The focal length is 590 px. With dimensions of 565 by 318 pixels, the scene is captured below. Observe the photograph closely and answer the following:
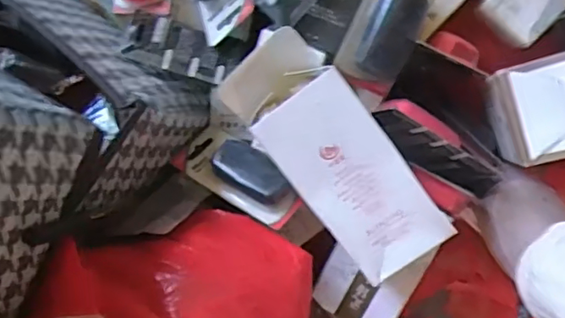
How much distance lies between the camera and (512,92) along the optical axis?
15.64 inches

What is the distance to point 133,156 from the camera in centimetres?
43.3

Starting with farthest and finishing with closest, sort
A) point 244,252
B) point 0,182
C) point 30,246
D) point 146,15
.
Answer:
point 146,15 > point 244,252 > point 30,246 > point 0,182

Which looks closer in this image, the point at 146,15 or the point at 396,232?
the point at 396,232

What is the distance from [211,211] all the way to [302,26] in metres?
0.157

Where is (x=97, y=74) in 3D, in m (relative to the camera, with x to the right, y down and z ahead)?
(-0.126, -0.058, 0.404)

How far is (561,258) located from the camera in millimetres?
372

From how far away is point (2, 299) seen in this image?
1.206 ft

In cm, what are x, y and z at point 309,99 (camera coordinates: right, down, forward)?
(1.9, -4.0, 40.0)

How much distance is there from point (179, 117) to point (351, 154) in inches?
5.43

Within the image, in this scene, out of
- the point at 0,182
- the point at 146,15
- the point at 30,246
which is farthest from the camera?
the point at 146,15

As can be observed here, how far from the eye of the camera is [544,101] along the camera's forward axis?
393 mm

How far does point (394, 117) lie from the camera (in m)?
0.419

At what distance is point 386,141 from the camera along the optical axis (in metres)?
0.405

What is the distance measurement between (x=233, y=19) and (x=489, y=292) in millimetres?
317

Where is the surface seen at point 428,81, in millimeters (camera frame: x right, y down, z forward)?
(116, -61, 468)

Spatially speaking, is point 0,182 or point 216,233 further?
point 216,233

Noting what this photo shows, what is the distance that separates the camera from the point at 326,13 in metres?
0.428

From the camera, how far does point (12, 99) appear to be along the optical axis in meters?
0.336

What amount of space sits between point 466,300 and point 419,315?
4.3 centimetres

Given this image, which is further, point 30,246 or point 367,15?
point 367,15

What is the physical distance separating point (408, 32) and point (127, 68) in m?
0.209

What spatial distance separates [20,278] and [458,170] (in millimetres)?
322
